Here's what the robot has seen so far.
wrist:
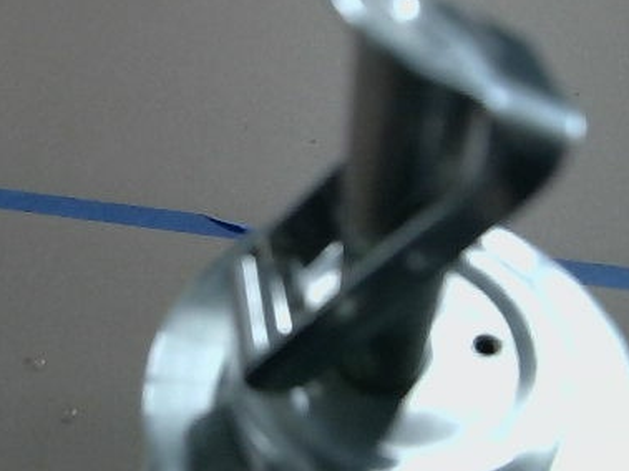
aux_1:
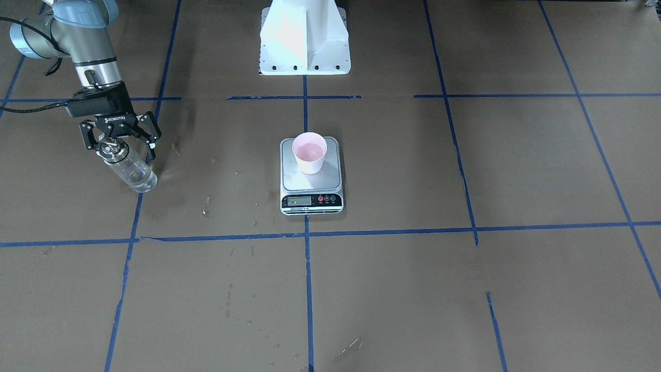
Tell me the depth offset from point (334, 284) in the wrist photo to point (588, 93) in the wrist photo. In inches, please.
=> 7.7 inches.
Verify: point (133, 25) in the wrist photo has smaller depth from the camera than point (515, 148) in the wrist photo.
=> No.
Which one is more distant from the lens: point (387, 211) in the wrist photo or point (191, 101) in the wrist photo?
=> Point (191, 101) in the wrist photo.
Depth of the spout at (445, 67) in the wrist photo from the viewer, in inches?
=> 4.8 inches.
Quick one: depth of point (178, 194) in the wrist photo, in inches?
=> 12.1 inches.
